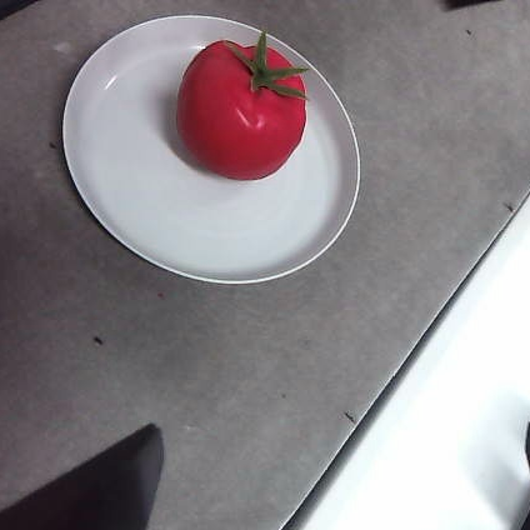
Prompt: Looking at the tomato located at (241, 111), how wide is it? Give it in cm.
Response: Roughly 7.4 cm.

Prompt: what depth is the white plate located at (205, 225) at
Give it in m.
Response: Around 0.362 m.

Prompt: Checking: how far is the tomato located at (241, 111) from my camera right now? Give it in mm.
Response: The camera is 321 mm from the tomato located at (241, 111).

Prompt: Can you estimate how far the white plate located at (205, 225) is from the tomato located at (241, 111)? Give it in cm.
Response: That's roughly 7.8 cm.

